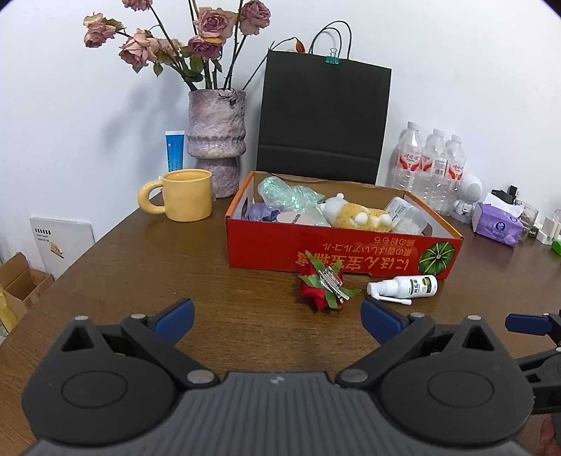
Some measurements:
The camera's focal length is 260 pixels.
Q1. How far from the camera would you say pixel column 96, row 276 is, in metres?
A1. approx. 0.282 m

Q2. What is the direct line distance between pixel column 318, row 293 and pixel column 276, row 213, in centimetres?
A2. approx. 17.0 cm

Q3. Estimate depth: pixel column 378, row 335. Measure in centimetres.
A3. approx. 11.3 cm

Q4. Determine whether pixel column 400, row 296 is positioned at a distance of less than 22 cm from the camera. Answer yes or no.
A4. no

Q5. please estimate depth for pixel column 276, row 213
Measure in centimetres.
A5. approx. 39.5 cm

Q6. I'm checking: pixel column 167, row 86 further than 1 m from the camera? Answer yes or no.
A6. no

